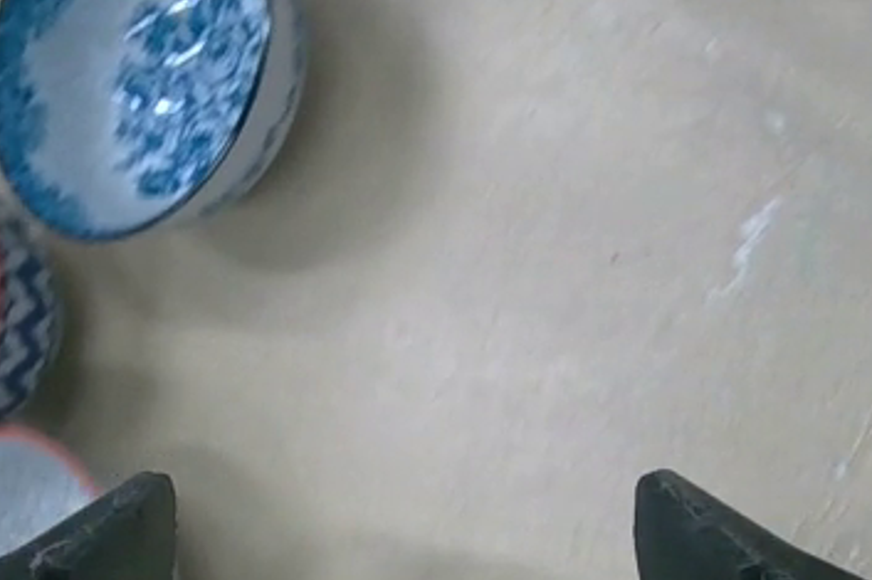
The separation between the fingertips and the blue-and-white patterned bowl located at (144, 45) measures 25.1 cm.
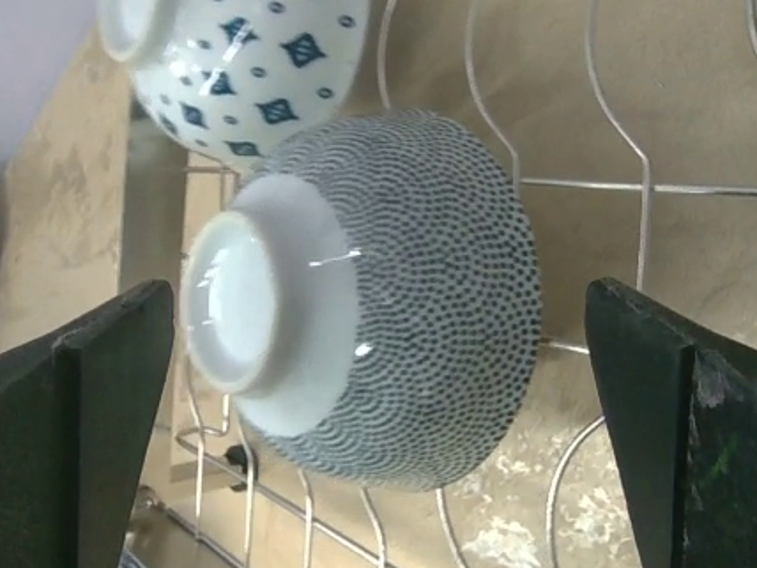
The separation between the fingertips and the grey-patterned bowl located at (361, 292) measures 1.7 cm.
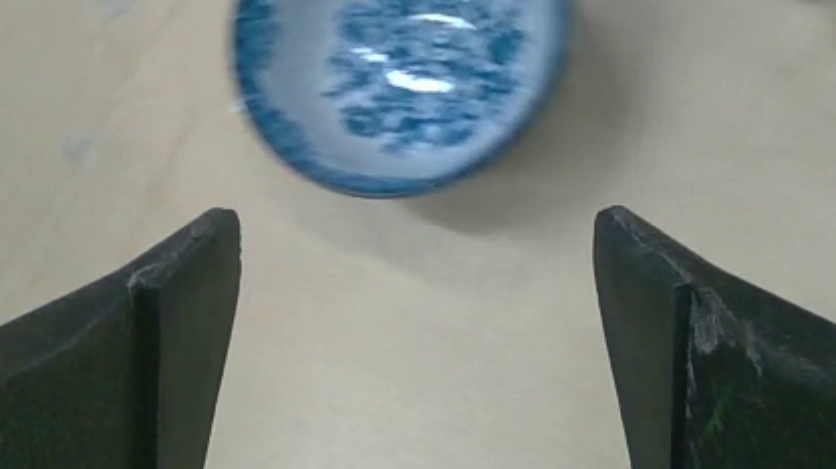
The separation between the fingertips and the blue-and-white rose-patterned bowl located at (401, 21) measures 16.4 cm.
